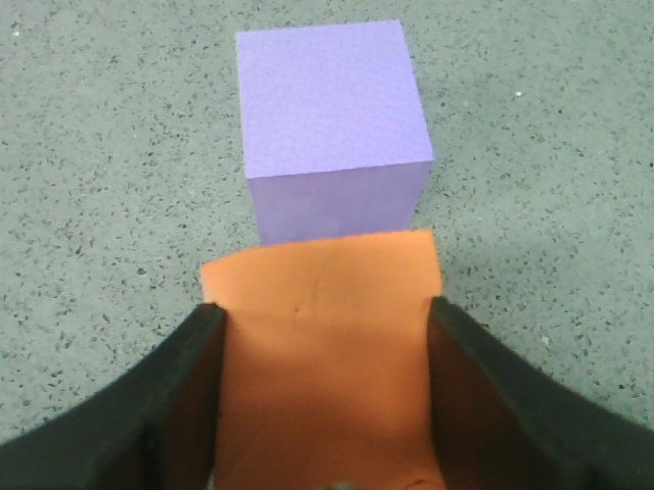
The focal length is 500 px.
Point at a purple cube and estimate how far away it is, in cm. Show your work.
Position in the image: (333, 128)
Endpoints: (243, 139), (426, 124)
Span in the image = √((426 - 243)² + (139 - 124)²) = 184 px
Real span ≈ 6.0 cm
Depth = focal length · real span / span in the image = 500 · 6.0 / 184 = 16.3 cm
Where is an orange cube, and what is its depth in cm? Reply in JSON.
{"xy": [324, 337], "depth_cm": 11.3}
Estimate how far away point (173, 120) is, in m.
0.237
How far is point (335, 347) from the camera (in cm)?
11.3
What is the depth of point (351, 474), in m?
0.107
